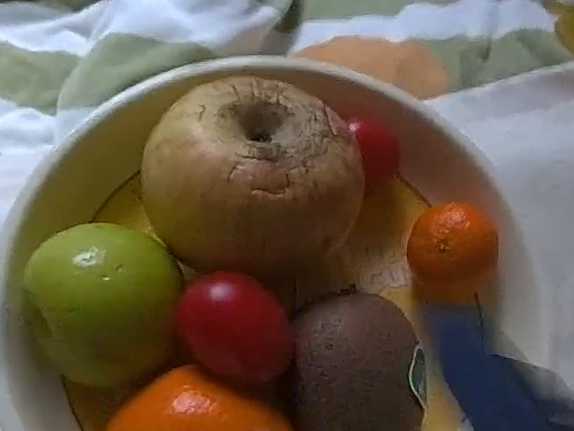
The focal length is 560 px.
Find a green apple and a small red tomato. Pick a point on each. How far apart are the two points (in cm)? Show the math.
Green apple: pixel (101, 289), depth ~ 14.9 cm
Small red tomato: pixel (230, 321), depth ~ 14.4 cm
Offset in the image plane ~ 3.6 cm
Depth offset = 14.9 - 14.4 = 0.5 cm
Total distance = sqrt(offset in the image plane**2 + depth offset**2) = sqrt(3.6**2 + 0.5**2) = 3.6 cm
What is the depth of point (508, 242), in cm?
19.1
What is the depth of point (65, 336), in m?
0.15
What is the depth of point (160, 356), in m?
0.15
